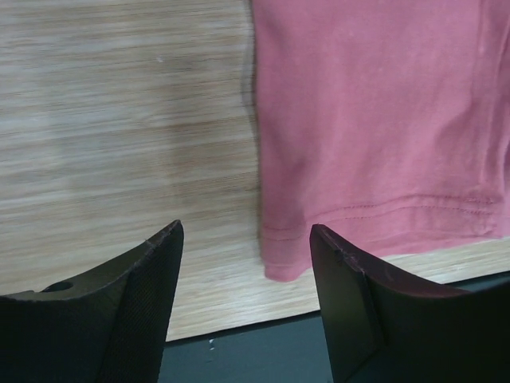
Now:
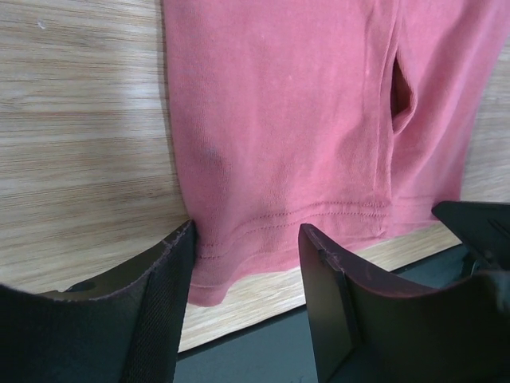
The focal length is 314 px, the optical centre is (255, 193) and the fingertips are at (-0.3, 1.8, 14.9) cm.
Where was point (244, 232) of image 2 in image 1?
[325, 221]
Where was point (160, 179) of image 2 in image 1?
[253, 175]
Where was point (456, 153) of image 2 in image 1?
out of view
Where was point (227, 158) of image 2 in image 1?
[308, 155]
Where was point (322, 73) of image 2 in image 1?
[420, 60]
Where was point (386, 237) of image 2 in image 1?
[493, 236]
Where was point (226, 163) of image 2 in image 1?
[309, 161]
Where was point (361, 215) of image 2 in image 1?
[461, 211]
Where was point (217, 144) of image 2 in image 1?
[299, 143]
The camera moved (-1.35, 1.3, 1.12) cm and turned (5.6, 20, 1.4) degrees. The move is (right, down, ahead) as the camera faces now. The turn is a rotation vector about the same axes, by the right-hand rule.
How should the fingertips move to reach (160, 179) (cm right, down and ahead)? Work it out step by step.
Match in image 1: (253, 175)
Lens distortion: small
Corrected for the turn = (253, 175) rotated by (-5.6, -20, -1.4) degrees = (138, 207)
Parallax in y = 207 − 179 = 28 px
Pixels from centre = 207 − 193 = 14 px
Depth = (focal length × move down − pixels from centre × move ahead) ÷ parallax = (314 × 1.3 − 14 × 1.12) ÷ 28 = (408.2 − 15.68) ÷ 28 = 392.52 ÷ 28 = 14.0 cm
Right of the camera = (x − centre x) × depth ÷ focal length = (160 − 255) × 14.0 ÷ 314 = -4.2 cm
Down from the camera = (y − centre y) × depth ÷ focal length = (179 − 193) × 14.0 ÷ 314 = -0.6 cm
From the fingertips = (right, down, depth) − fingertips = (-4.2, -0.6, 14.0) − (-0.3, 1.8, 14.9) = (-3.9, -2.4, -0.9) cm
Would closing now pinch that exact spot? no
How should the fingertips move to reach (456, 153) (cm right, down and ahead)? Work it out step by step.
Match in image 1: out of view, so can't triangulate
Depth ≈ 23.7 cm
Right of the camera = (x − centre x) × depth ÷ focal length = (456 − 255) × 23.7 ÷ 314 = 15.2 cm
Down from the camera = (y − centre y) × depth ÷ focal length = (153 − 193) × 23.7 ÷ 314 = -3.0 cm
From the fingertips = (right, down, depth) − fingertips = (15.2, -3.0, 23.7) − (-0.3, 1.8, 14.9) = (15.5, -4.8, 8.8) cm
Would closing now pinch that exact spot? no
